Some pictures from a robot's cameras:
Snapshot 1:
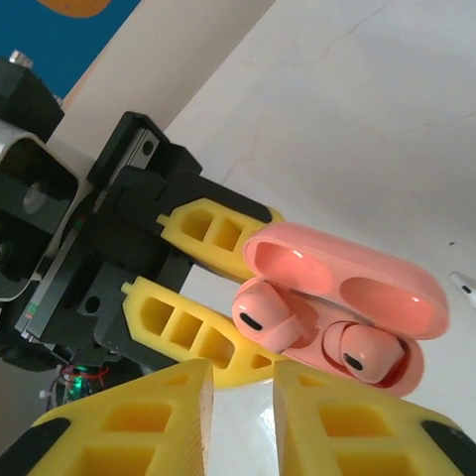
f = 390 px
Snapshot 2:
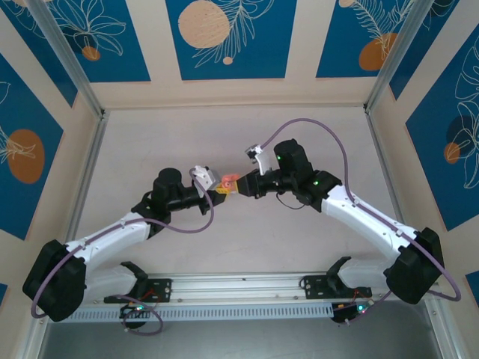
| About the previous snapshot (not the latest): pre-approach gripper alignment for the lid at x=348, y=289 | 2.9 cm to the right, then 1.1 cm up |
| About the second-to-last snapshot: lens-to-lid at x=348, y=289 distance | 10.8 cm |
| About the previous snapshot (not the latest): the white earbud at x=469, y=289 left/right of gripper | right |
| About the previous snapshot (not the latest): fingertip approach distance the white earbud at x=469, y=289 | 15.9 cm |
